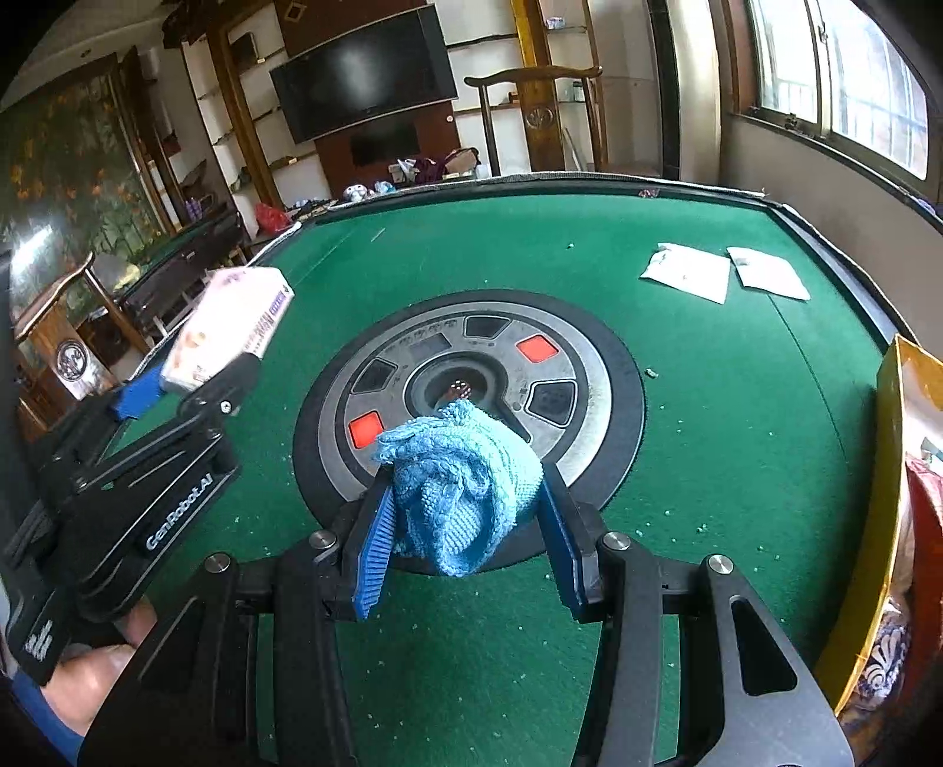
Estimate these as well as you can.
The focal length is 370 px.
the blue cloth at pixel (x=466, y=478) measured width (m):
0.04
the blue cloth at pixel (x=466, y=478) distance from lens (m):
0.09
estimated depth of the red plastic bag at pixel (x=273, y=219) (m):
2.38
